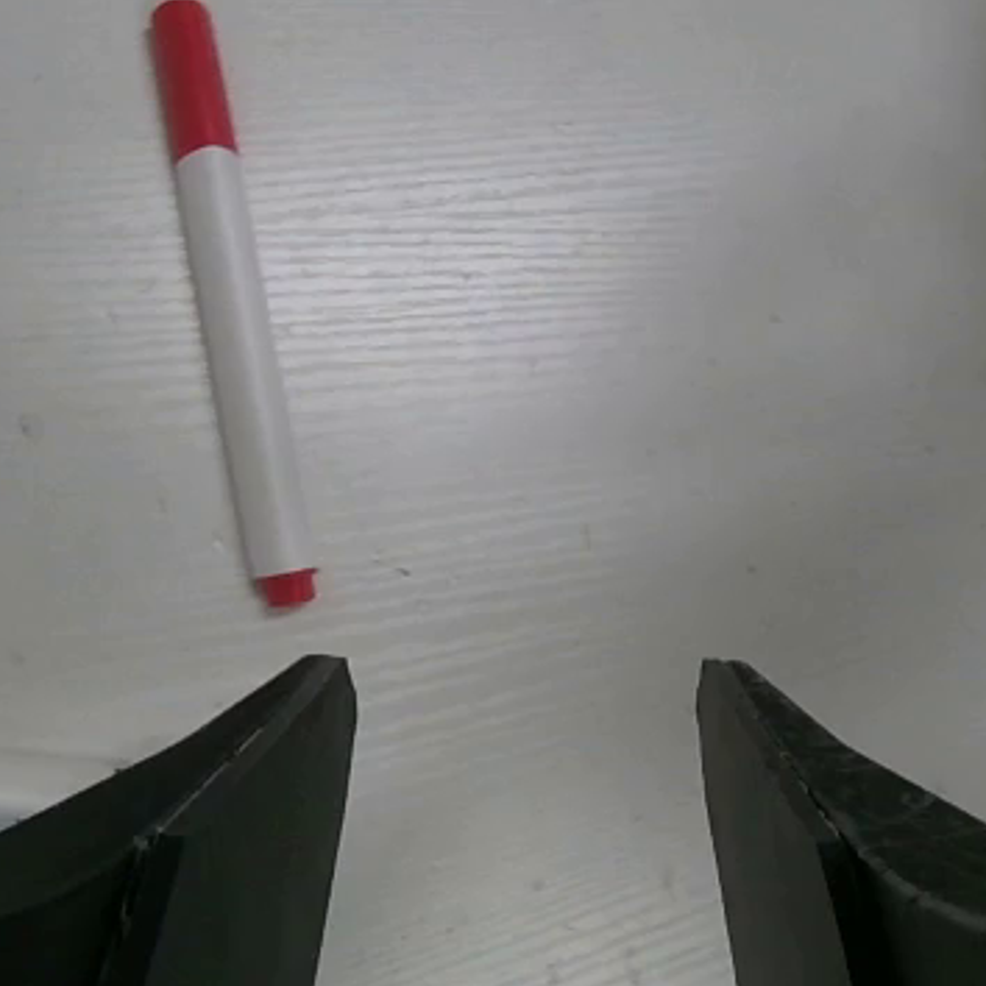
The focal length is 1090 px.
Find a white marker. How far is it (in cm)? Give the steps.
Pixel: (201, 129)
Edges: (177, 2), (288, 605)
Size in pixels = √((288 − 177)² + (605 − 2)²) = 613 px
True size ≈ 12.2 cm
Depth = focal length × true size ÷ size in pixels = 1090 × 12.2 ÷ 613 = 21.7 cm
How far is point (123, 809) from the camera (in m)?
0.092
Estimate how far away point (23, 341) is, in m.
0.210
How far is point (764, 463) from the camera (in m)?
0.272
